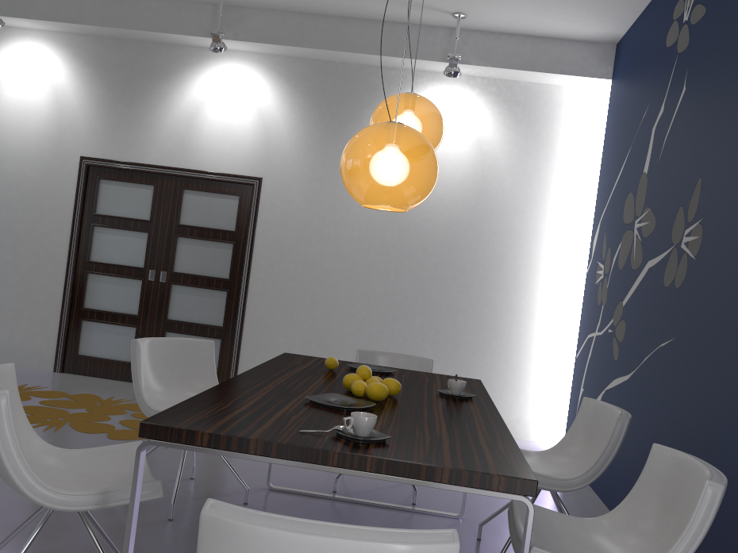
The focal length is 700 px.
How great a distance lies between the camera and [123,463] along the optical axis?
8.49 feet

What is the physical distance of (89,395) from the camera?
19.1 feet

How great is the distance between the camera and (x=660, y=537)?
2305mm

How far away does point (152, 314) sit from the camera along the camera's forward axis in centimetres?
662

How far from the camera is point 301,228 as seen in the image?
21.3 ft

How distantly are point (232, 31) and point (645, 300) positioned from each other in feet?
13.8

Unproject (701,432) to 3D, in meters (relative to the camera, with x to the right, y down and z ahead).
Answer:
(1.52, 0.71, 3.21)

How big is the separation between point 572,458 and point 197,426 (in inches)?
84.2

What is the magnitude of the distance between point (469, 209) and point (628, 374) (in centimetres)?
240

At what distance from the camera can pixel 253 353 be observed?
6.52m

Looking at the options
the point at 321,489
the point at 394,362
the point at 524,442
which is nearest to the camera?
the point at 321,489

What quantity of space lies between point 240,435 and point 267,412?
0.35m

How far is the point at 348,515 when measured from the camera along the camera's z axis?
3.74m

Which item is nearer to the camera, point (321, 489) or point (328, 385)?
point (328, 385)

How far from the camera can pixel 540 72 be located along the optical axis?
6.04 m

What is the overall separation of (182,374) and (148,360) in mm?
233

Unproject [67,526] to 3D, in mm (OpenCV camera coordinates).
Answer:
(-1344, 1113, 3126)

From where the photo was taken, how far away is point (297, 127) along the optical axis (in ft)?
21.3

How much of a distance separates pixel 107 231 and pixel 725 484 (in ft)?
19.3

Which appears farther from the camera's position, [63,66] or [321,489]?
[63,66]

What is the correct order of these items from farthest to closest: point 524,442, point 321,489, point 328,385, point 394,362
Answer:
1. point 524,442
2. point 394,362
3. point 321,489
4. point 328,385

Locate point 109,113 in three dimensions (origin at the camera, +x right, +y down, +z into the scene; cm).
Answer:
(-245, -154, 666)

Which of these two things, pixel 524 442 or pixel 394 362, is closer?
pixel 394 362
